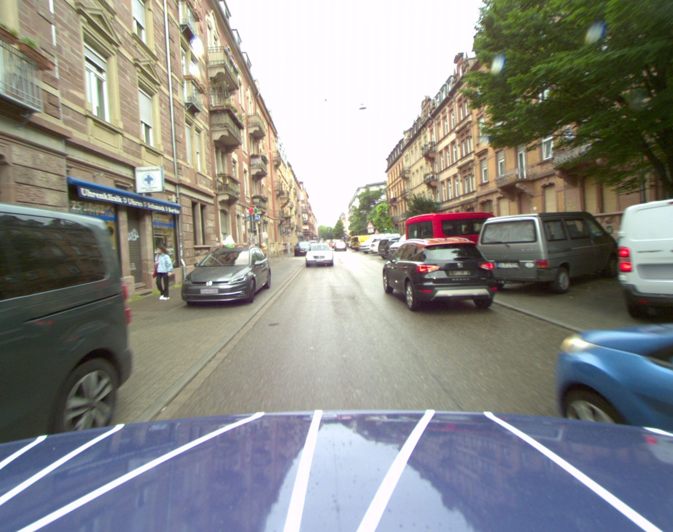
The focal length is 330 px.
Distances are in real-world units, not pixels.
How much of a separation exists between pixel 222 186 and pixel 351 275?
29.0 ft

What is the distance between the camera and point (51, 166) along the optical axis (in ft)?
21.7

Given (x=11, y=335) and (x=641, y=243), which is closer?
(x=11, y=335)

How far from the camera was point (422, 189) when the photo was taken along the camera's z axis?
156 ft

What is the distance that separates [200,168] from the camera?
1562 centimetres

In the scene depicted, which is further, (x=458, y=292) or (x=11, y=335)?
(x=458, y=292)

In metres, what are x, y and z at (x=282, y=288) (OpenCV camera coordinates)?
(-2.01, 0.80, 12.10)

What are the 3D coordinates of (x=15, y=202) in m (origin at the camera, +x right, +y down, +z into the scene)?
(-6.00, -1.18, 5.80)

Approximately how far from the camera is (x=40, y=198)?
6343 mm

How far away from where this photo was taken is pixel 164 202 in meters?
11.8

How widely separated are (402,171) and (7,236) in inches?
2360

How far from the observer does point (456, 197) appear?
3533cm

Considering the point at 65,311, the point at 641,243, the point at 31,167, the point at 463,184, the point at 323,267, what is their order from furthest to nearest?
1. the point at 463,184
2. the point at 323,267
3. the point at 31,167
4. the point at 641,243
5. the point at 65,311

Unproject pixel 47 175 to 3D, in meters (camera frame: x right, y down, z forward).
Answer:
(-6.07, -1.90, 6.53)

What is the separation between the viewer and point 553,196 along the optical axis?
21156mm

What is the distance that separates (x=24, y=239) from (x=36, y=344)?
712 millimetres

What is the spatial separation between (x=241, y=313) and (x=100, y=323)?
538cm

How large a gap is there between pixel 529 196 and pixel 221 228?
20.5 m

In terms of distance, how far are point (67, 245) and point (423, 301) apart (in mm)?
5649

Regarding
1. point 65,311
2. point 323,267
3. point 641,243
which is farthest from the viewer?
point 323,267

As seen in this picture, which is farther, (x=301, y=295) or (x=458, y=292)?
(x=301, y=295)

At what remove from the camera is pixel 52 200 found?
21.8 ft

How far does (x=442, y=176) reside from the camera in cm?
3950
